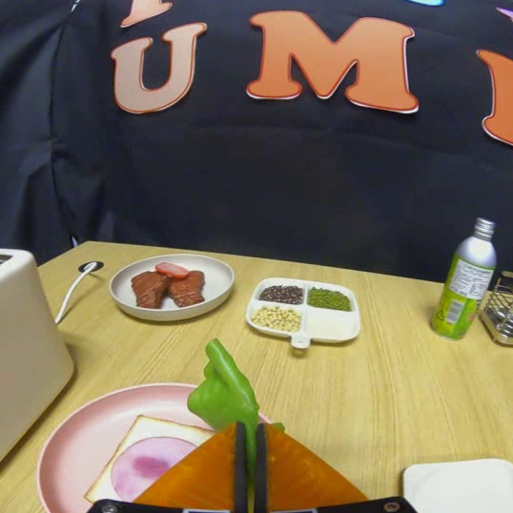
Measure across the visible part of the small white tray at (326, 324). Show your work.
Real span ≈ 17.4 cm
Opposite edges: (247, 307), (359, 321)
Span in the image = √((359 − 247)² + (321 − 307)²) = 113 px
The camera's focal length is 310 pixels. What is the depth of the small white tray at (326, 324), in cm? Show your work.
Distance from the camera = focal length × real span / span in the image = 310 × 17.4 / 113 = 47.7 cm
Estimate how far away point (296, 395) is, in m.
0.333
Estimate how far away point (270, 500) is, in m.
0.078
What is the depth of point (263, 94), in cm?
55.9
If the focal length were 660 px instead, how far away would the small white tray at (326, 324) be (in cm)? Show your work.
Distance from the camera = focal length × real span / span in the image = 660 × 17.4 / 113 = 101.6 cm
